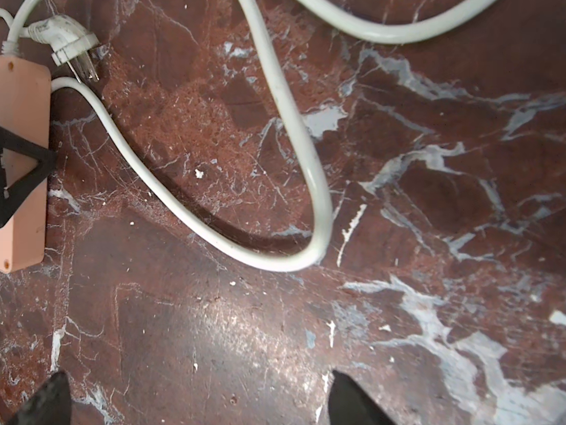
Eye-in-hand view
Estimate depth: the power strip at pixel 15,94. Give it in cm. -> In camera coordinates, the power strip at pixel 15,94 has a depth of 20.8 centimetres.
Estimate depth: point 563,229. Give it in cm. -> In camera coordinates, point 563,229 has a depth of 16.4 centimetres.
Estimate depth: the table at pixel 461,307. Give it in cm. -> In camera coordinates, the table at pixel 461,307 has a depth of 17.5 centimetres.
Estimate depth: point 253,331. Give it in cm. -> In camera coordinates, point 253,331 has a depth of 20.6 centimetres.
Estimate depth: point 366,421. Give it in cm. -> In camera coordinates, point 366,421 has a depth of 8.3 centimetres.
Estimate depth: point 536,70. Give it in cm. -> In camera coordinates, point 536,70 has a depth of 16.2 centimetres.
